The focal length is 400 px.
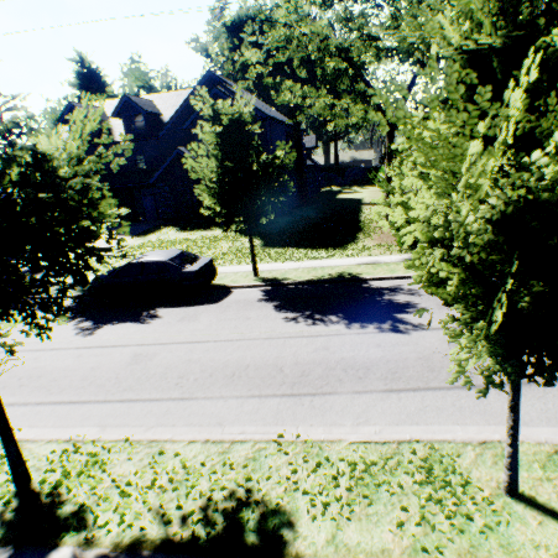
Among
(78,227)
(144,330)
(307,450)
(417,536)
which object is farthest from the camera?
(144,330)

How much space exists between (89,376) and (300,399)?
5.42 m

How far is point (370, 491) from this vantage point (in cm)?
519

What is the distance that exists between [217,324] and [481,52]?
33.4 feet

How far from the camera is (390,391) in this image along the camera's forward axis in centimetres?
752

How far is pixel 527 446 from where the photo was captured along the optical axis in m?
5.48

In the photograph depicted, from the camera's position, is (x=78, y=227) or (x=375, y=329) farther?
(x=375, y=329)

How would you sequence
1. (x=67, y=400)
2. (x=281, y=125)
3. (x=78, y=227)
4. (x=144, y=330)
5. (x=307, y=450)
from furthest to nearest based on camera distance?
(x=281, y=125) → (x=144, y=330) → (x=67, y=400) → (x=78, y=227) → (x=307, y=450)

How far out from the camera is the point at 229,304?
13.9 m

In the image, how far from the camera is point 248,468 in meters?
6.02

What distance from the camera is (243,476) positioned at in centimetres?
590

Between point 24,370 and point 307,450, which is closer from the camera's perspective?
point 307,450

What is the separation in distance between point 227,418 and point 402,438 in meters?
3.22

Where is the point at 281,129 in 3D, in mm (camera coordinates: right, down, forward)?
(334, -11940, 31273)

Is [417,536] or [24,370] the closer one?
[417,536]

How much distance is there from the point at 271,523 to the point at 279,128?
2937cm

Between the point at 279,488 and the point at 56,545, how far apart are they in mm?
2801

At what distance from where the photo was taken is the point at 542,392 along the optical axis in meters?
6.68

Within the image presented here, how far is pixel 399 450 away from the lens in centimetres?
584

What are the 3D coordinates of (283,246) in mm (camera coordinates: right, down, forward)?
(380, -1801, 21957)

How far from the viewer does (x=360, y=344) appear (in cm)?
958

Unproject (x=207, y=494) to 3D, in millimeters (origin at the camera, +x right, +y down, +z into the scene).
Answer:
(-953, 2965, 5705)

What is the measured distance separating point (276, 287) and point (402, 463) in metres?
10.1
